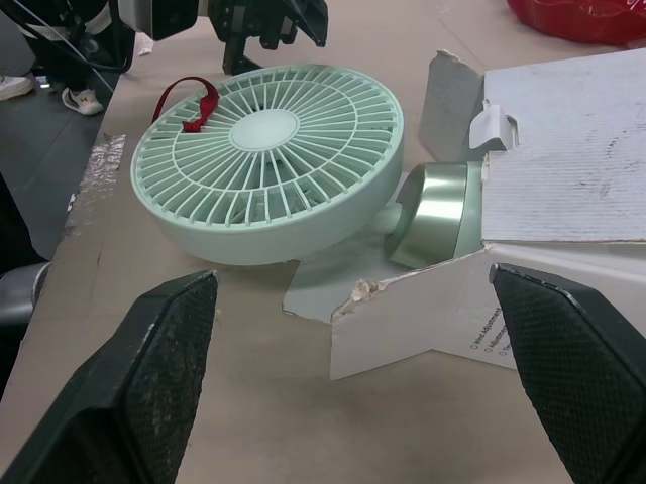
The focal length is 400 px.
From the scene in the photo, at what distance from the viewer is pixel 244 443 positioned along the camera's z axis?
0.18 meters

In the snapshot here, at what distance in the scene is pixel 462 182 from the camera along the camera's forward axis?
19.8 cm

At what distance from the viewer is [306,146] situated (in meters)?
0.20

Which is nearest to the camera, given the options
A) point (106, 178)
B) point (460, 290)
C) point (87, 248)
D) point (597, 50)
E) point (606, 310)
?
point (606, 310)

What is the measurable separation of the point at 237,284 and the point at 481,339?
5.44 inches

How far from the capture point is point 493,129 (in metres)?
0.18

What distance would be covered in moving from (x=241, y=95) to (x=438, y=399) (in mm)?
209

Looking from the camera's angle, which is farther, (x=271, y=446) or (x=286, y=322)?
(x=286, y=322)

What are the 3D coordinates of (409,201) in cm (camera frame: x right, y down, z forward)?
(4.6, -2.3, 21.2)

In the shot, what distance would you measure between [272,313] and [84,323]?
4.13 inches

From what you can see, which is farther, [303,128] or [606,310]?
[303,128]

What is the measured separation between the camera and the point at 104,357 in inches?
2.45

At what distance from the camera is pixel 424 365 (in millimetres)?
204

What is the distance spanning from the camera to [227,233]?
16.9 centimetres

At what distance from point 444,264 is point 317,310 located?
0.336 feet

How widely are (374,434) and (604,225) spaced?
0.422ft

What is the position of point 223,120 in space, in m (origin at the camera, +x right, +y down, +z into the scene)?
(-0.059, -0.073, 0.235)

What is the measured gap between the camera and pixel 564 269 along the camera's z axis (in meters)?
0.13

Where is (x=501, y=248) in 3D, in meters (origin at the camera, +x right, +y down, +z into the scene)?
(0.064, 0.002, 0.141)

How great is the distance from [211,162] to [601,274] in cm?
17.6

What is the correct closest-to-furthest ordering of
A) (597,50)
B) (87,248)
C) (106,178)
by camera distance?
(87,248) < (106,178) < (597,50)

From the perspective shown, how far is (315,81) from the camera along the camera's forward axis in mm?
240

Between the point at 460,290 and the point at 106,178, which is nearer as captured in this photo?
the point at 460,290
